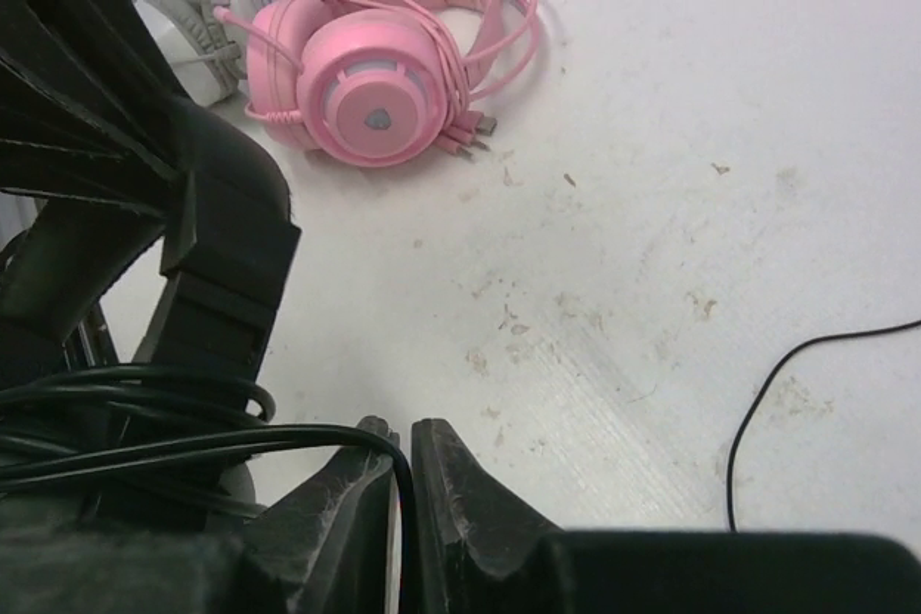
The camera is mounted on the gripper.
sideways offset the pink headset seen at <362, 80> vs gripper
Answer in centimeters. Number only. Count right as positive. -3.0
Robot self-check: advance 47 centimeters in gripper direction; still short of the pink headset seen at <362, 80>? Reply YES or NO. NO
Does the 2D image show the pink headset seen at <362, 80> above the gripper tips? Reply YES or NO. YES
